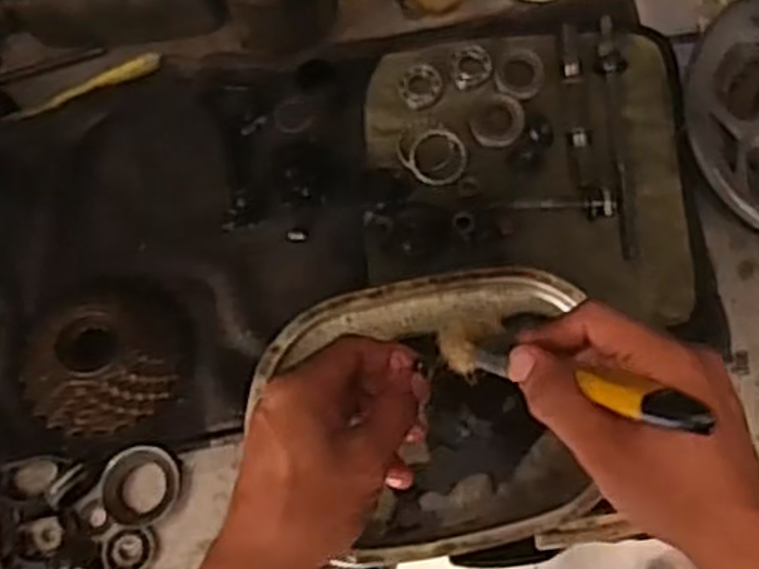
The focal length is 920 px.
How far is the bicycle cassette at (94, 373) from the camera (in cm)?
55.4
